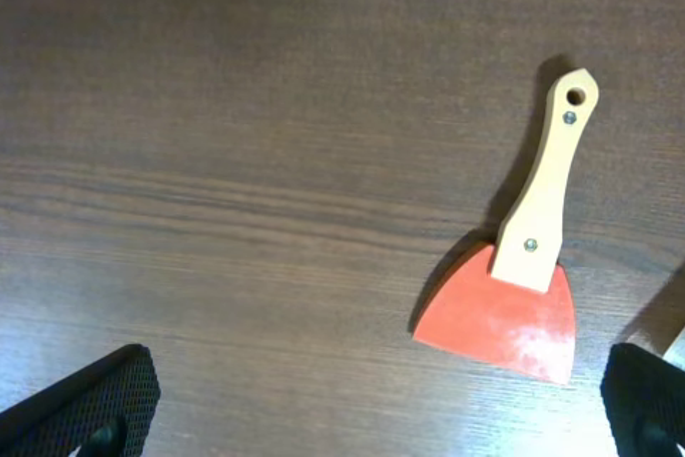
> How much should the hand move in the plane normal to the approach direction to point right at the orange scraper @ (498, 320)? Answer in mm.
74 millimetres right, 110 millimetres down
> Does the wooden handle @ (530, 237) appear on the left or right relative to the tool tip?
right
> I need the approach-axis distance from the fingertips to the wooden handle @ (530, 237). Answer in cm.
around 16.3 centimetres
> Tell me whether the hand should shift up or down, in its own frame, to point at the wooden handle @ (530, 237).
down
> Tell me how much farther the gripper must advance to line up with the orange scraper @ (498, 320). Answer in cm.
around 15.0 centimetres
